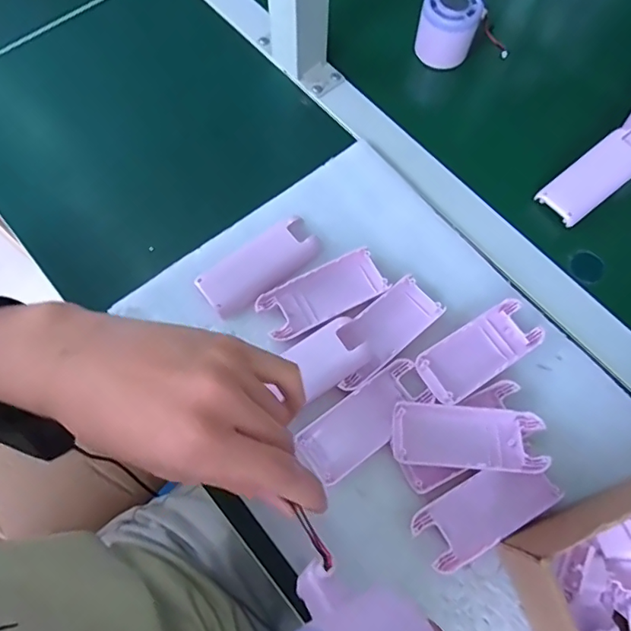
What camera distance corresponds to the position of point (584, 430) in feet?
1.248

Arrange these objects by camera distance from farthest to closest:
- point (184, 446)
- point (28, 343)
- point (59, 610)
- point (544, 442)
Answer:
1. point (544, 442)
2. point (59, 610)
3. point (28, 343)
4. point (184, 446)

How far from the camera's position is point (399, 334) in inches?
15.01

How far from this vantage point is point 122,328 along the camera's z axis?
0.238 m

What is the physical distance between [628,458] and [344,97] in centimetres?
40.3

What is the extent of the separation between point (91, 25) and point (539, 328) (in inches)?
21.68

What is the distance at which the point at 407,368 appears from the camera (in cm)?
37.7

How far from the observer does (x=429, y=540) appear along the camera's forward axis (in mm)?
343

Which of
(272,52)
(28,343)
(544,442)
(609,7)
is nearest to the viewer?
(28,343)

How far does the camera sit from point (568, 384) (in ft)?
1.273

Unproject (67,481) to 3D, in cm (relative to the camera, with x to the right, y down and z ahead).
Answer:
(-25.9, 17.3, 51.6)

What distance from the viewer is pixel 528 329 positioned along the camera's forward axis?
39.0cm

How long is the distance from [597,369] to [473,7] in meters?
0.350

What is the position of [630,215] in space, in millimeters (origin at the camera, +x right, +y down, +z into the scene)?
(530, -168, 833)

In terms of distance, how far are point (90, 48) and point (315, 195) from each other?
326 mm

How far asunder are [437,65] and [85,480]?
0.569 m

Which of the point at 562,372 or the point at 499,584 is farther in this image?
the point at 562,372

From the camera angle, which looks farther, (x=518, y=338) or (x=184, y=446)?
(x=518, y=338)

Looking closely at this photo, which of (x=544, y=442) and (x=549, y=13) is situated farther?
(x=549, y=13)

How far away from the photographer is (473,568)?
34.0 centimetres

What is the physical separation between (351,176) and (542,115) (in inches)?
24.24

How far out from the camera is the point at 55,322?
0.785 feet

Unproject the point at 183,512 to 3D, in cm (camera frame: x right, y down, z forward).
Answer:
(-13.8, 20.6, 51.9)
